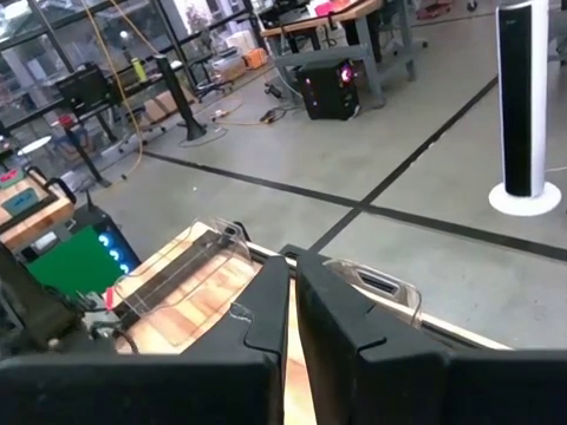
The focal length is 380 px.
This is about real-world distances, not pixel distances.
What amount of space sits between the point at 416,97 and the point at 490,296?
7.399 feet

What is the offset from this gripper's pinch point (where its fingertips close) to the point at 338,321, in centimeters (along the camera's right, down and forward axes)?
(0.6, 0.2, -3.9)

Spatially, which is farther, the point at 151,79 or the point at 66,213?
the point at 151,79

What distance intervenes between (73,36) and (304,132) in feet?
8.857

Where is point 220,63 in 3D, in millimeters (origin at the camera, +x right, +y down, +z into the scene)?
(-894, -2102, 5325)

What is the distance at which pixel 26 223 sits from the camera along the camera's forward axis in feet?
4.936

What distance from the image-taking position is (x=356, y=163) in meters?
2.774

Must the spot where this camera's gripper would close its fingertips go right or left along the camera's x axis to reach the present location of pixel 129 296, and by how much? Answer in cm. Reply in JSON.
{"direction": "left", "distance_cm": 34.3}

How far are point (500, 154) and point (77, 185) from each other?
3862 millimetres

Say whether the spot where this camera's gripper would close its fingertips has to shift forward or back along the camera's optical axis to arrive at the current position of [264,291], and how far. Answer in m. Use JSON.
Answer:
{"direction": "back", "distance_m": 0.028}

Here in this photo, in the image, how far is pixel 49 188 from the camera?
1.711m

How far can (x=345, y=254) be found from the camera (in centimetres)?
204.4

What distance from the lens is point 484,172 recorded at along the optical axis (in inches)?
87.28

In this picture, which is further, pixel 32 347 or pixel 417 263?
pixel 417 263

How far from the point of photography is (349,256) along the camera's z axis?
202.5 cm

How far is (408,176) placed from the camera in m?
2.456

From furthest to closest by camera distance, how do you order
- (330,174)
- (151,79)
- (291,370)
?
(151,79) → (330,174) → (291,370)

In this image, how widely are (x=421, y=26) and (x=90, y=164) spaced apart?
14.515 ft

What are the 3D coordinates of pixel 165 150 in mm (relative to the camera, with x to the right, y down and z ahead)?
(-1367, -719, 4369)

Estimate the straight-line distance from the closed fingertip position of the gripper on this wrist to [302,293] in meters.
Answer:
0.016

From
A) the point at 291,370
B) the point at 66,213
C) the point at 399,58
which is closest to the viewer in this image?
the point at 291,370

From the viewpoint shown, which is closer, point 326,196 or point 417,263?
point 417,263

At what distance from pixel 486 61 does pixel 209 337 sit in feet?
13.485

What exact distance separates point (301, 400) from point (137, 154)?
14.859ft

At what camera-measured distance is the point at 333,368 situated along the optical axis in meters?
0.074

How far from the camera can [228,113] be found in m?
4.544

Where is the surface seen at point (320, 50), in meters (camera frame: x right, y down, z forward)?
(0.312, -1.383, 3.269)
